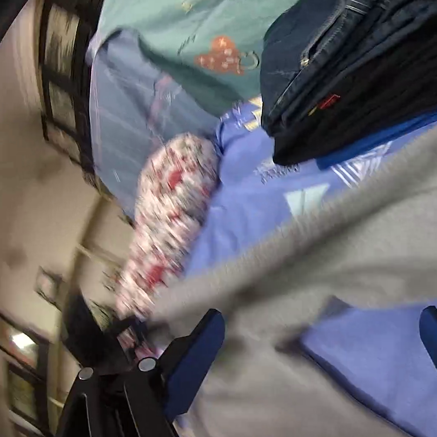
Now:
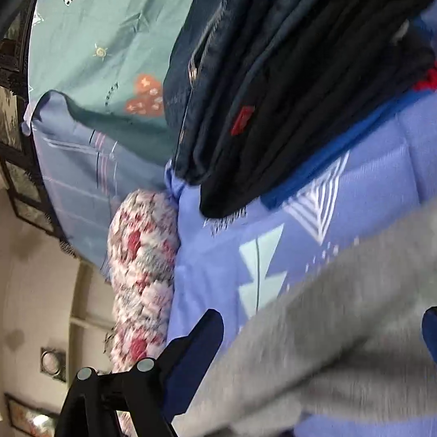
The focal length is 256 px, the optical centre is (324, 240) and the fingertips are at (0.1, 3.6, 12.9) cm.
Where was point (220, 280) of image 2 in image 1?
[259, 221]
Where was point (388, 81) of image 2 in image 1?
[428, 102]
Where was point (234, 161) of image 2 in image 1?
[312, 127]
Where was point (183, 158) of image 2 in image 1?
[274, 115]
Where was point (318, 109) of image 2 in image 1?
[379, 108]
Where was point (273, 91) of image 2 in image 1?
[355, 89]
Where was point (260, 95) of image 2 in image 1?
[345, 89]
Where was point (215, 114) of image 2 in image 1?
[310, 92]
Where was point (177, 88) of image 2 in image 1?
[285, 66]
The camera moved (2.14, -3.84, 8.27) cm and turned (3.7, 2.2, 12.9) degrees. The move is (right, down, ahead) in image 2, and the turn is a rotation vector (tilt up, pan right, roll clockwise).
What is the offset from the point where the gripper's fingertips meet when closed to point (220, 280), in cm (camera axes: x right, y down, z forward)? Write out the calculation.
Match in image 1: (259, 221)
Lens distortion: too large to triangulate
Depth ≈ 34.7 cm
Right of the camera ≈ -15.0 cm
Down from the camera ≈ 5.8 cm
From the fingertips = (right, down, depth) − fingertips = (-15.0, 5.8, 34.7) − (0.1, 3.6, 12.9) = (-15.1, 2.2, 21.8) cm
Between the fingers? no
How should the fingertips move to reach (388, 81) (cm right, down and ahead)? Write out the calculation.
Match in image 1: (428, 102)
Lens distortion: too large to triangulate
Depth ≈ 14.4 cm
Right of the camera ≈ 4.3 cm
Down from the camera ≈ -10.7 cm
From the fingertips = (right, down, depth) − fingertips = (4.3, -10.7, 14.4) − (0.1, 3.6, 12.9) = (4.2, -14.3, 1.5) cm
Between the fingers? no
